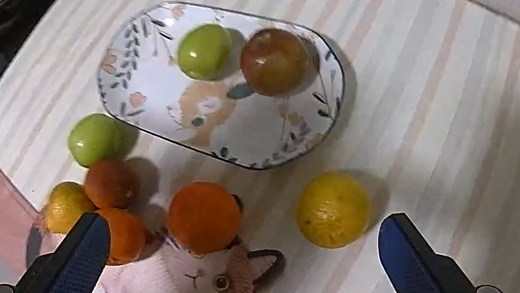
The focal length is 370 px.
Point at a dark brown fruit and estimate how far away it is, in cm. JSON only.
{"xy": [274, 63], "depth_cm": 32.7}
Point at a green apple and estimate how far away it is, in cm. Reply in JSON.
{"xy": [203, 49], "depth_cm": 35.9}
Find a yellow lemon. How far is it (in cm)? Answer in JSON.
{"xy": [334, 210], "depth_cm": 27.0}
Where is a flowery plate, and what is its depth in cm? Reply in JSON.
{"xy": [237, 125], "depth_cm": 36.9}
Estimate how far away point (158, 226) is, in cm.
35.7
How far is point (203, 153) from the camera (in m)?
0.344
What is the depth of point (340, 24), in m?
0.396
